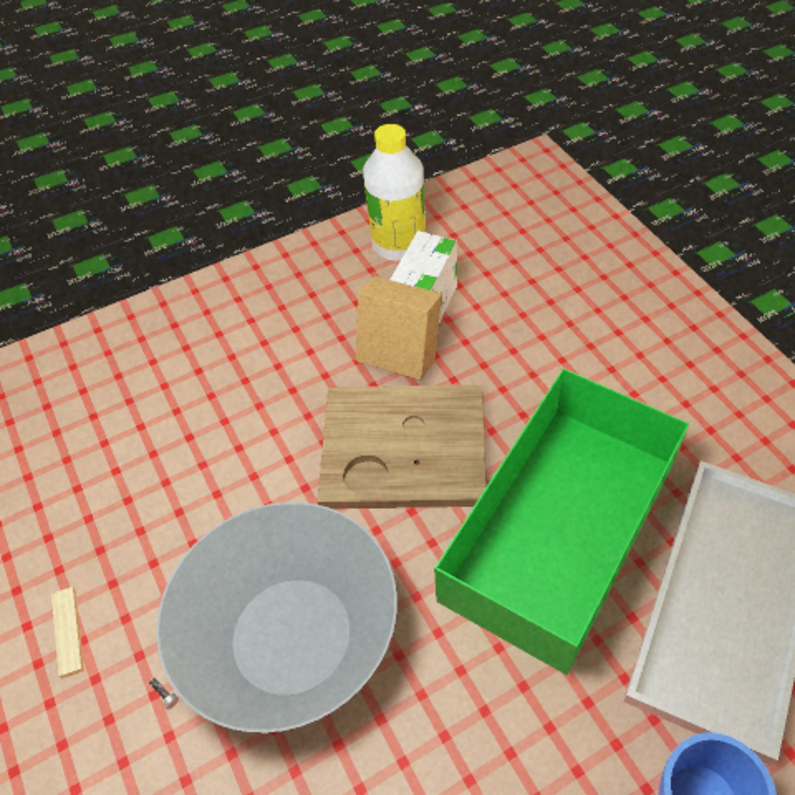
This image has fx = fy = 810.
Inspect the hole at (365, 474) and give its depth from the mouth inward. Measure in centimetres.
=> 1
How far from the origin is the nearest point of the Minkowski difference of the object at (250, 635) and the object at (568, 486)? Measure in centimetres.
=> 3
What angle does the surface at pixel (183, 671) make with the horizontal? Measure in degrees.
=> 58
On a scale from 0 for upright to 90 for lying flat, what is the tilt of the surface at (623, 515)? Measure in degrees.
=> 90
